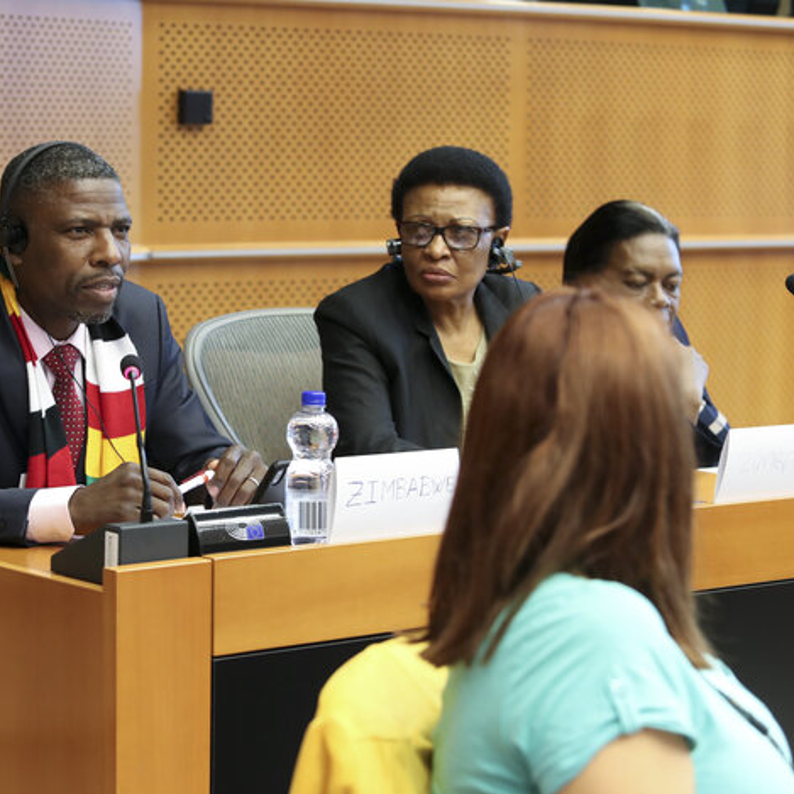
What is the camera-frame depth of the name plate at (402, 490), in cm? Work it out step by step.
Opposite edges: (334, 501), (453, 491)
Physical size parallel to the image plane ≈ 16.0 cm
Size in pixels = sqrt((453 - 334)^2 + (501 - 491)^2) = 119 px
Focal length ≈ 2950 px
Distance = focal length * physical size / size in pixels = 2950 * 16.0 / 119 = 396.6 cm
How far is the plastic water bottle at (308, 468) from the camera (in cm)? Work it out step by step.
Opposite edges: (314, 390), (307, 543)
Physical size parallel to the image plane ≈ 23.3 cm
Size in pixels = sqrt((314 - 307)^2 + (543 - 390)^2) = 153 px
Distance = focal length * physical size / size in pixels = 2950 * 23.3 / 153 = 449.2 cm
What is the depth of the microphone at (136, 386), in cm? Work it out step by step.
Opposite edges: (129, 354), (151, 521)
Physical size parallel to the image plane ≈ 21.9 cm
Size in pixels = sqrt((151 - 129)^2 + (521 - 354)^2) = 168 px
Distance = focal length * physical size / size in pixels = 2950 * 21.9 / 168 = 384.6 cm
